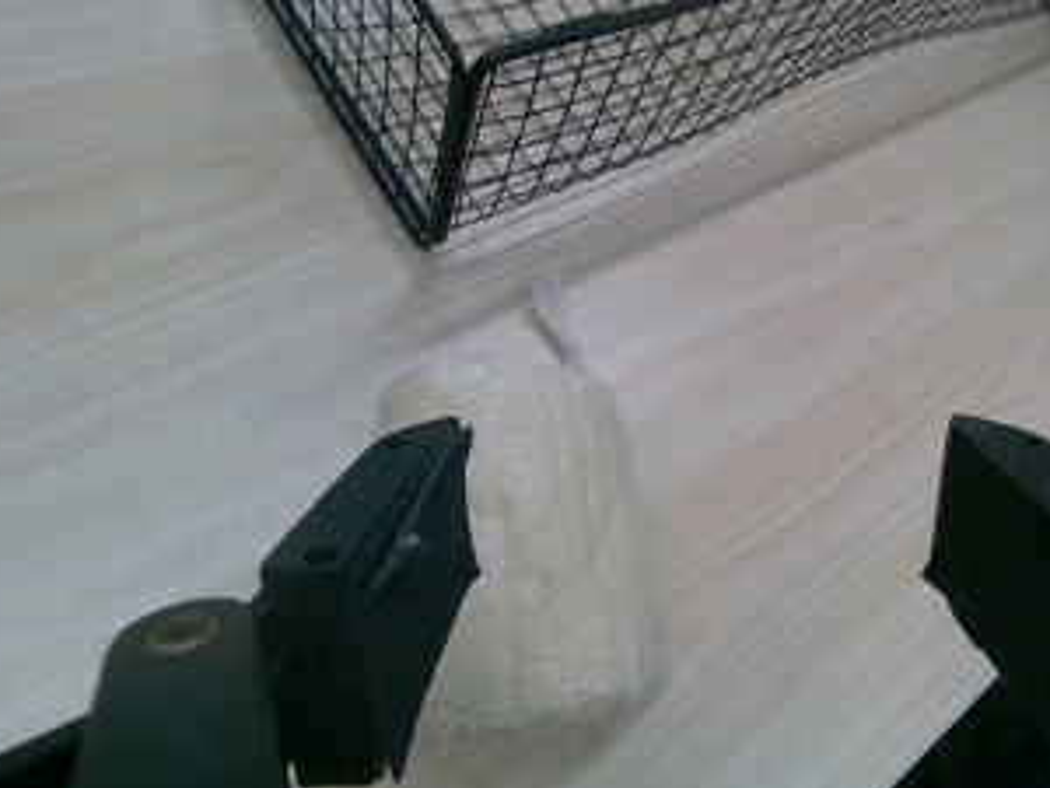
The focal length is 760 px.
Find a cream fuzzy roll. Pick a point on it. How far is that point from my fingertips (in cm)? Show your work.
Where the fingertips would meet: pixel (695, 471), depth ≈ 11.4 cm
Cream fuzzy roll: pixel (554, 653), depth ≈ 14.3 cm
Ahead = object depth − fingertip depth = 14.3 − 11.4 = 2.9 cm
Right of the fingertips ≈ -2.4 cm
Down from the fingertips ≈ 3.6 cm
Straight-line distance = √(ahead² + right² + down²) = √(2.9² + (-2.4)² + 3.6²) = 5.2 cm
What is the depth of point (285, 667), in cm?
6.8
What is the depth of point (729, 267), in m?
0.266
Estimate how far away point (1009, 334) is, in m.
0.302
